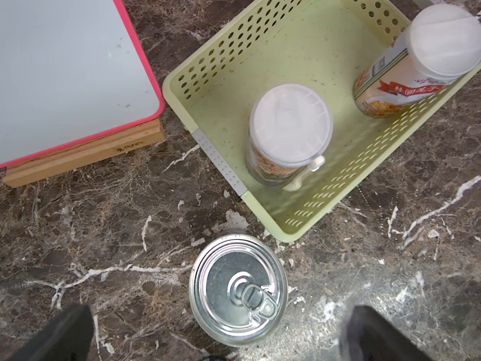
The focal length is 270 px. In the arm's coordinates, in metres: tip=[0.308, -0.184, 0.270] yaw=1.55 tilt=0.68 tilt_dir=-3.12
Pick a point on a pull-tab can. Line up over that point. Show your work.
Pull-tab can: at (237, 295)
Where the gripper would land: (225, 263)
Offset right in the image ≈ 0.011 m
Offset up in the image ≈ -0.025 m
Image right, in the arm's axes = (cos(yaw), sin(yaw)) = (cos(1.55), sin(1.55)) = (0.021, 1.000)
Image up, in the arm's axes = (-sin(yaw), cos(yaw)) = (-1.000, 0.021)
Move = offset right · image right + offset up · image up = 0.011 · (0.021, 1.000) + (-0.025) · (-1.000, 0.021) = (0.025, 0.010) m
Goal = tip + move = (0.308, -0.184) + (0.025, 0.010) = (0.333, -0.174) m
Length of the move = √(0.025² + 0.010²) = 0.027 m
Already lined up (within 0.02 m)? 0.027 ≥ 0.02, so no
